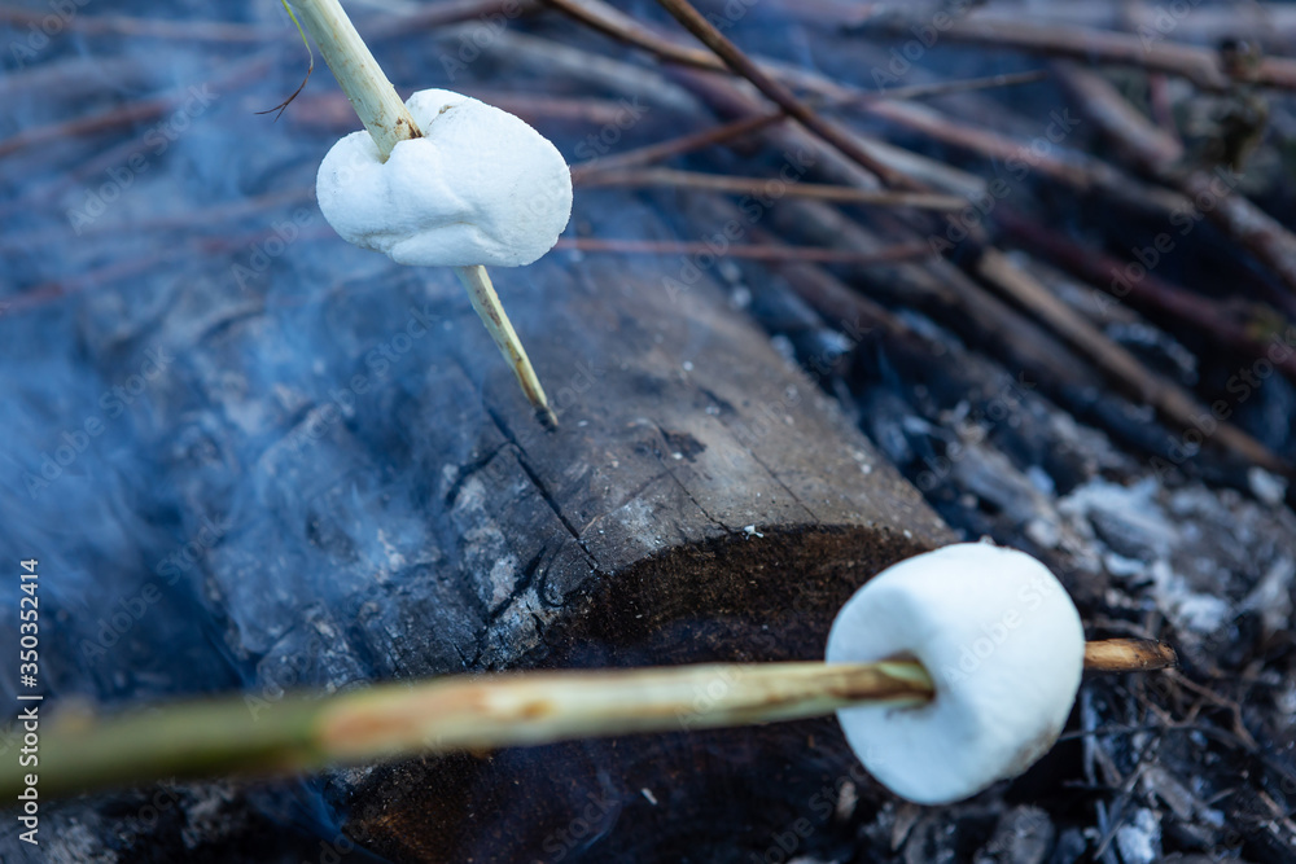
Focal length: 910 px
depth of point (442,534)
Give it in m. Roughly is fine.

I'd estimate 0.13m.

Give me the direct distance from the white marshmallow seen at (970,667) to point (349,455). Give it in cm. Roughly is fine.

Approximately 10cm.

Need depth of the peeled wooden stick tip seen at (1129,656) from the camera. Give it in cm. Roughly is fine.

Looks like 11cm.

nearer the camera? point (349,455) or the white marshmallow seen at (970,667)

The white marshmallow seen at (970,667) sits closer.

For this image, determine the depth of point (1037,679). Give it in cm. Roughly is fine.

Maybe 9cm.

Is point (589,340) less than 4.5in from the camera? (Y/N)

N

